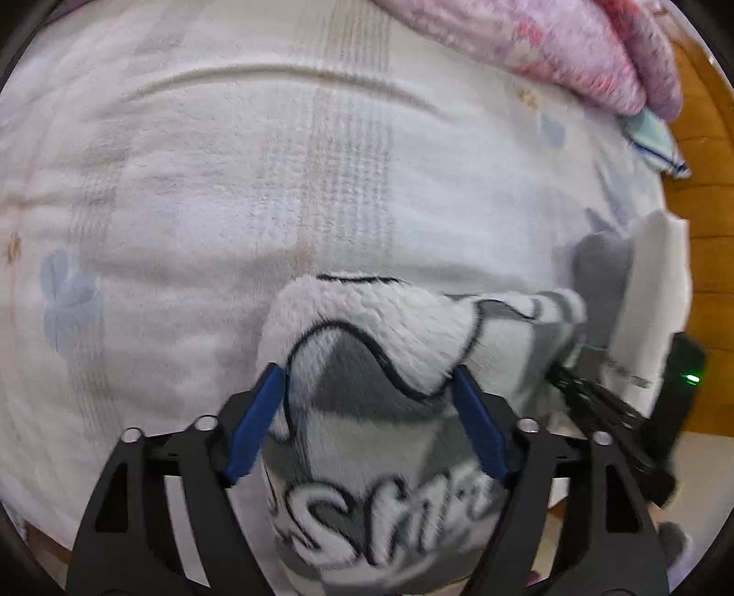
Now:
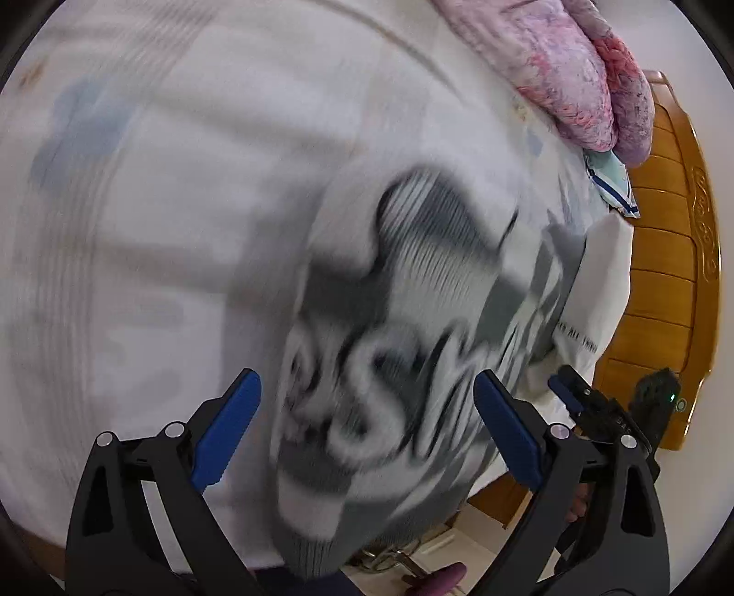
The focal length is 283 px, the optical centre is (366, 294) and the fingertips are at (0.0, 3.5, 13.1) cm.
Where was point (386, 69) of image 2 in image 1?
[326, 125]
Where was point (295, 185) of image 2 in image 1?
[247, 316]
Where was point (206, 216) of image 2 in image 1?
[180, 360]
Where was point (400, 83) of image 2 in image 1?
[348, 134]
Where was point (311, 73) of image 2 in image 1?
[235, 174]
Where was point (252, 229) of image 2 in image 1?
[220, 366]
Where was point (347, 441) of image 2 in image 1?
[308, 550]
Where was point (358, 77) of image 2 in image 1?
[291, 152]
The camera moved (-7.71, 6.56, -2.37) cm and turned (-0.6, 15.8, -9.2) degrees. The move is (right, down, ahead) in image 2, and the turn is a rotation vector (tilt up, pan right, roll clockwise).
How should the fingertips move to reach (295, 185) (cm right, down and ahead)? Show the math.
Same point in image 1: (247, 316)
Lens distortion: small
With the camera's turn undone = (247, 316) rotated by (0.6, -15.8, 9.2) degrees = (138, 287)
Parallax in x = 138 - 295 = -157 px
Pixels from centre = 138 - 366 = -228 px
Depth = (focal length * move right - pixels from centre * move ahead) / parallax = (283 * (-7.71) - (-228) * (-2.37)) / (-157) = (-2181.93 - 540.36) / (-157) = -2722.29 / (-157) = 17.3 cm
Right of the camera ~ -4.7 cm
Down from the camera ~ -7.3 cm
From the fingertips = (right, down, depth) - fingertips = (-4.7, -7.3, 17.3) - (0.0, 3.5, 13.1) = (-4.7, -10.8, 4.2) cm
Is that point where the fingertips would close? no
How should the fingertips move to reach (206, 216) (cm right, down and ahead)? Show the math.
Same point in image 1: (180, 360)
Lens distortion: too large to triangulate
Depth ~ 14.0 cm
Right of the camera ~ -9.3 cm
Down from the camera ~ -4.6 cm
From the fingertips = (right, down, depth) - fingertips = (-9.3, -4.6, 14.0) - (0.0, 3.5, 13.1) = (-9.3, -8.1, 0.9) cm
Is that point where the fingertips would close? no
